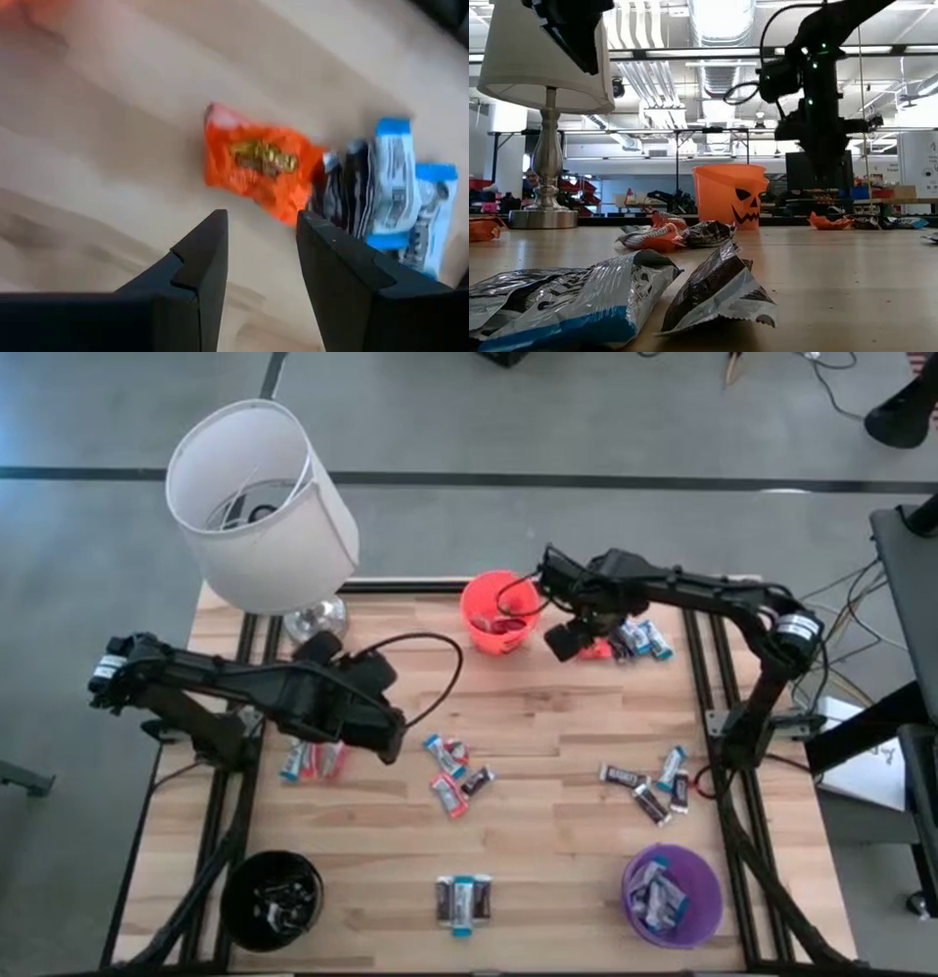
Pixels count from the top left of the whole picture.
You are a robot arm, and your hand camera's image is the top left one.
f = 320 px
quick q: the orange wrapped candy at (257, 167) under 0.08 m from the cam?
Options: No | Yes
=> No
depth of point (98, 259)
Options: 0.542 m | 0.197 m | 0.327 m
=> 0.197 m
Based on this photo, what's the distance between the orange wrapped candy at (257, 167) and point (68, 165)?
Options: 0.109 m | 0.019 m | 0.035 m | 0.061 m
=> 0.109 m
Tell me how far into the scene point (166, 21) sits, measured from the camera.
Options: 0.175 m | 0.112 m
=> 0.175 m
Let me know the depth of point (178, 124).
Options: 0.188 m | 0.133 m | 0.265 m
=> 0.188 m
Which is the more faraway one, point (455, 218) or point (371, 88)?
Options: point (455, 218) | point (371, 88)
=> point (455, 218)
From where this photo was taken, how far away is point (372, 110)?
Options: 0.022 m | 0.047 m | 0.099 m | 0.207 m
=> 0.207 m
